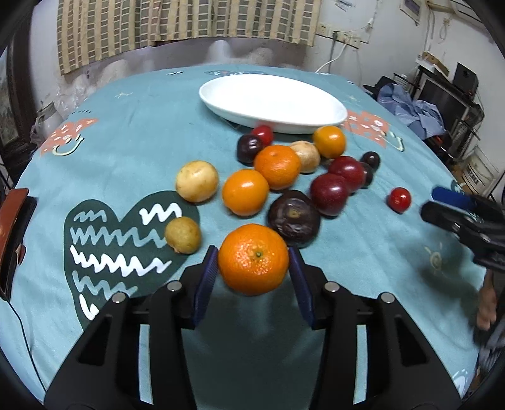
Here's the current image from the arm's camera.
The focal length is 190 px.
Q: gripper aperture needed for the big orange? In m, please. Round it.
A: 0.04 meters or so.
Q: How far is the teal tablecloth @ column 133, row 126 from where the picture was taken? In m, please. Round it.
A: It's about 0.25 meters away.
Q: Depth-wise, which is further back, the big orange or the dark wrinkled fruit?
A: The dark wrinkled fruit is the farther one.
